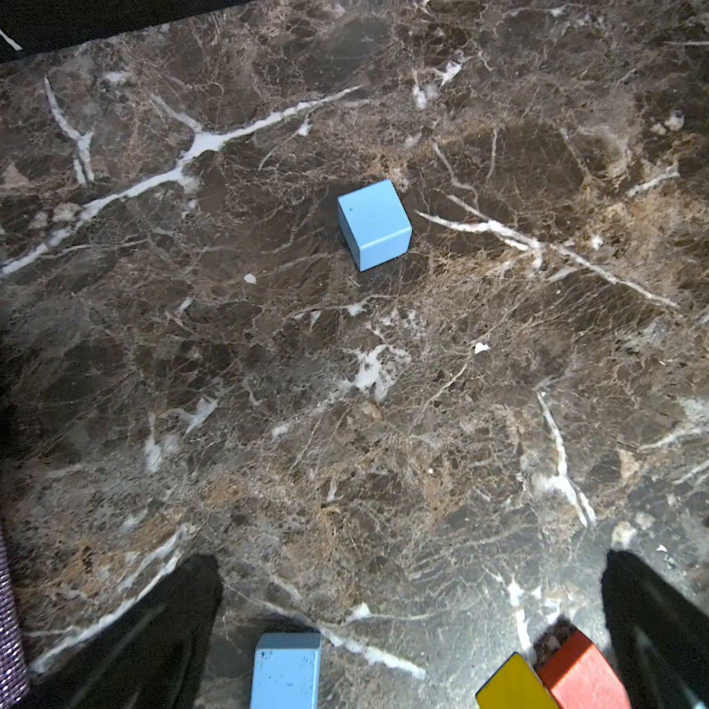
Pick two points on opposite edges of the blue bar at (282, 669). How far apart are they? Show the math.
Physical size ≈ 2.9 cm
Opposite edges: (253, 667), (319, 672)
Apparent size = √((319 - 253)² + (672 - 667)²) = 66 px
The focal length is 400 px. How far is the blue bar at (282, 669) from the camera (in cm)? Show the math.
Depth = focal length × physical size / apparent size = 400 × 2.9 / 66 = 17.6 cm
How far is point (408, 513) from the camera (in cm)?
20.7
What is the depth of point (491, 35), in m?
0.273
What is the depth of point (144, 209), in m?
0.225
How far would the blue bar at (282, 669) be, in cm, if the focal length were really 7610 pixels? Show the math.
Depth = focal length × physical size / apparent size = 7610 × 2.9 / 66 = 334.4 cm
